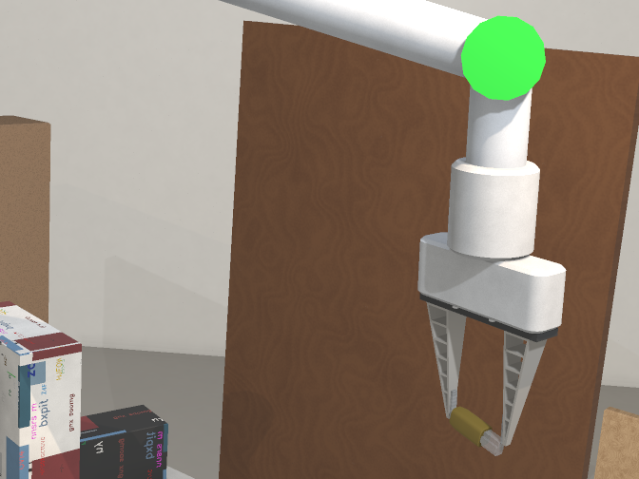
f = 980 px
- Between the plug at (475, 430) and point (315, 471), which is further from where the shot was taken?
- Between point (315, 471) and the plug at (475, 430), the greater distance from the camera belongs to point (315, 471).
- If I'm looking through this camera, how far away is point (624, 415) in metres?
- By my estimate, point (624, 415) is 2.47 meters from the camera.
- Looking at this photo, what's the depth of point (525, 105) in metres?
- Looking through the camera, point (525, 105) is about 0.63 meters away.
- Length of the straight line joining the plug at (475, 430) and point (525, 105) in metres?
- Straight-line distance, the plug at (475, 430) to point (525, 105): 0.23 meters.
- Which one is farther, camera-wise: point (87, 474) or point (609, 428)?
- Of the pair point (87, 474) and point (609, 428), the one farther out is point (609, 428).
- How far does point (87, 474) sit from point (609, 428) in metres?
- Point (609, 428) and point (87, 474) sit about 1.77 meters from each other.
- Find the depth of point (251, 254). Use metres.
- Looking through the camera, point (251, 254) is about 1.49 meters away.
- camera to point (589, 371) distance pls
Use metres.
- The depth of point (589, 371) is 1.18 meters.
